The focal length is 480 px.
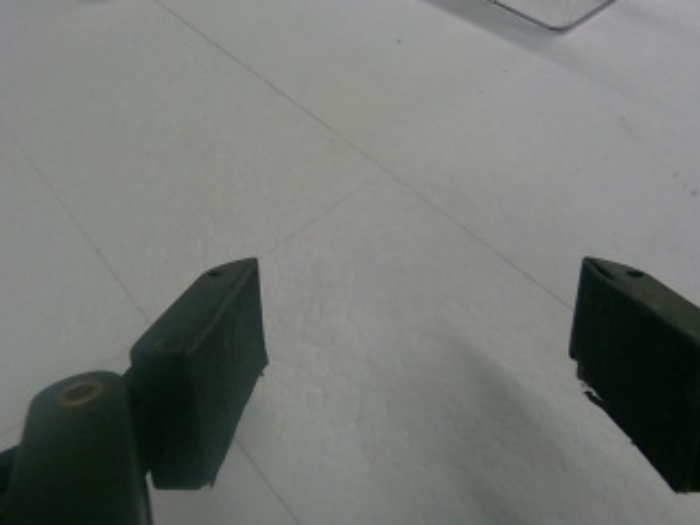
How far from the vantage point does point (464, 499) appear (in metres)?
0.11

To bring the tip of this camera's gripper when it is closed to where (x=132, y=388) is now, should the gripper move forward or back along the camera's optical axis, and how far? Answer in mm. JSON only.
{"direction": "back", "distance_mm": 45}

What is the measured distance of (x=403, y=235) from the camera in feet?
0.51

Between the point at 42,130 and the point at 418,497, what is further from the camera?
the point at 42,130

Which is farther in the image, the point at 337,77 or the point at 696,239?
the point at 337,77

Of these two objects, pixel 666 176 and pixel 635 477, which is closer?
pixel 635 477

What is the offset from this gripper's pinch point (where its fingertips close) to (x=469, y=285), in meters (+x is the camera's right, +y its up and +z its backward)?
(0.022, -0.001, -0.033)

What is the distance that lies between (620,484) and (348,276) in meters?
0.09

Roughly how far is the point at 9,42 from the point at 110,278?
158 mm

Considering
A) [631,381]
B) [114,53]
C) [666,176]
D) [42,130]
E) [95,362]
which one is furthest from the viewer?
[114,53]

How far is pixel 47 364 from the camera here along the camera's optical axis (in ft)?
0.45

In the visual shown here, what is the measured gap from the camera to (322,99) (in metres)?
0.20

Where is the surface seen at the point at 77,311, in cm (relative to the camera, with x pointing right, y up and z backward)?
(-8.1, -1.5, -14.7)

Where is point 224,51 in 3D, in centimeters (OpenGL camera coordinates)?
(-5.7, 9.7, -22.0)

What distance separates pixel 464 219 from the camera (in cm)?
15.9

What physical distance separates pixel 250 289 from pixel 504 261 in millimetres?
89

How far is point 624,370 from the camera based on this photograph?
80 millimetres

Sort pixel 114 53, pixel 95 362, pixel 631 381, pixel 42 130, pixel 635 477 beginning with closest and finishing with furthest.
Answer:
pixel 631 381
pixel 635 477
pixel 95 362
pixel 42 130
pixel 114 53

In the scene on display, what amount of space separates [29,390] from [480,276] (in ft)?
0.43

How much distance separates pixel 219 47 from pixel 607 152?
17.4 centimetres

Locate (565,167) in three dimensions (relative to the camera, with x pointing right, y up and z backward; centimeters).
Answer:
(7.9, 3.5, -17.0)

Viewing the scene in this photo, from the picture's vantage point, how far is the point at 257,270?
0.10 meters

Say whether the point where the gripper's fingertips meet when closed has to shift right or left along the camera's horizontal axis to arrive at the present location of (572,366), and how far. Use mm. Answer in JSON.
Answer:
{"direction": "right", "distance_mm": 47}

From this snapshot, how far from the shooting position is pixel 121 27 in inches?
9.24

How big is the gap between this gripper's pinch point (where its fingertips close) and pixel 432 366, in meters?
0.03

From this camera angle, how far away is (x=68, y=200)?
173 mm

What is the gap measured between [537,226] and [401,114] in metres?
0.07
